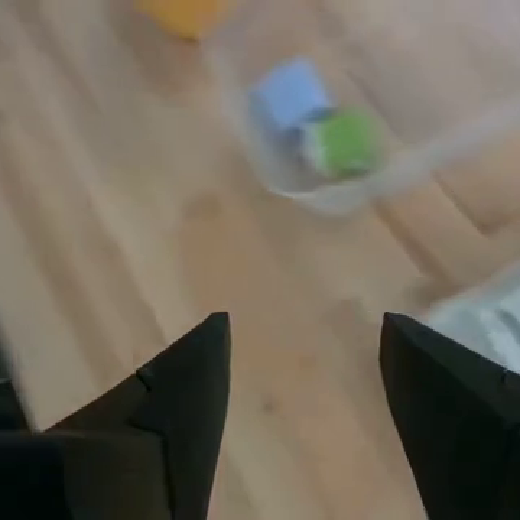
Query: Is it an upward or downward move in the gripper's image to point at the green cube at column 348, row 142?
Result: up
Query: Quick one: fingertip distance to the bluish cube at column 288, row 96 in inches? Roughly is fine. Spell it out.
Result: ten inches
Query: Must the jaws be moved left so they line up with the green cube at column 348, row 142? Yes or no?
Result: no
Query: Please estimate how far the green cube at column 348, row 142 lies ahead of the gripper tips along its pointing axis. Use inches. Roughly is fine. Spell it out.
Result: nine inches
